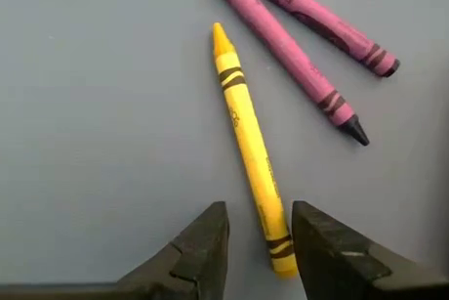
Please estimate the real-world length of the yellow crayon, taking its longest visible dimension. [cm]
9.3 cm.
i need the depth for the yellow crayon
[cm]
10.9 cm.
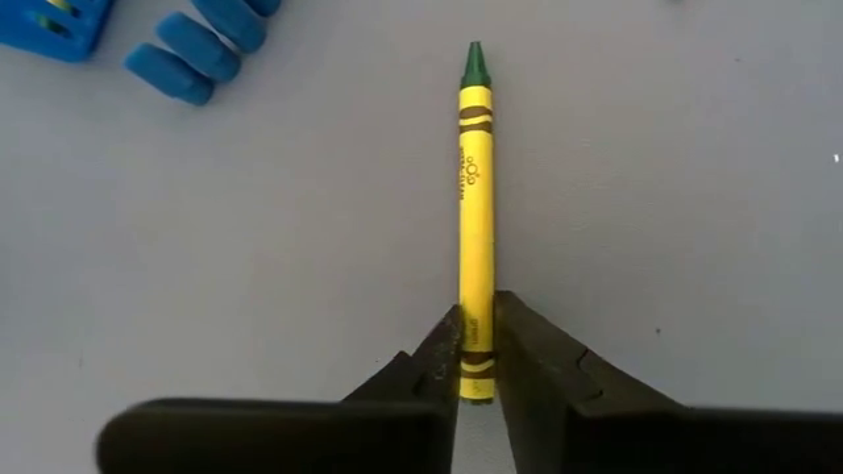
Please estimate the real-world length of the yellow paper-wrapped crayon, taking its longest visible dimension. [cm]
9.3 cm.
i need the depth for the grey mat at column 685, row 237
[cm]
10.3 cm.
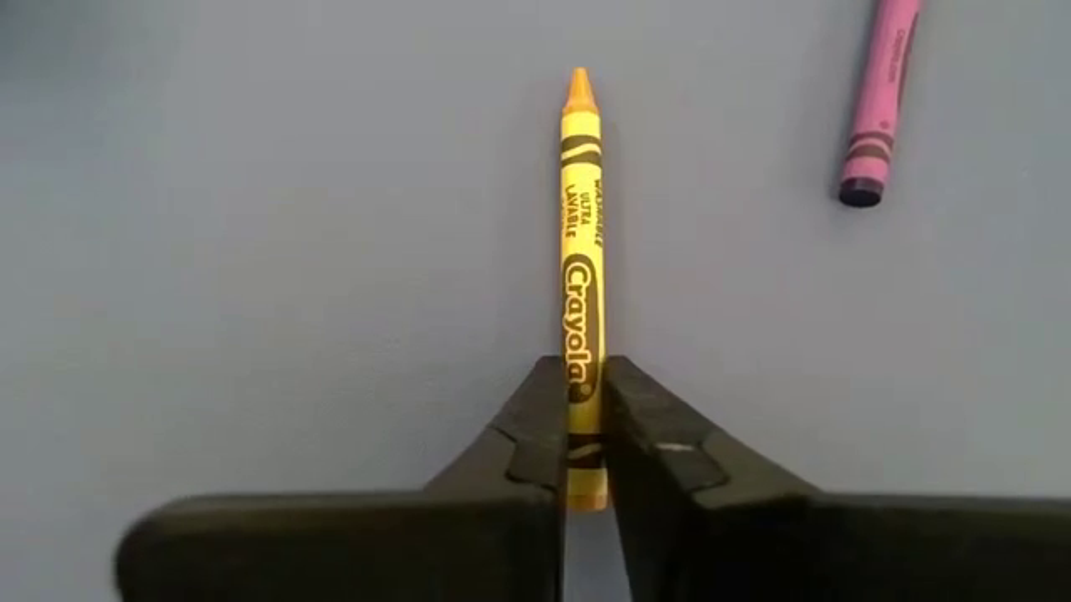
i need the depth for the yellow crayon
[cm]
10.7 cm.
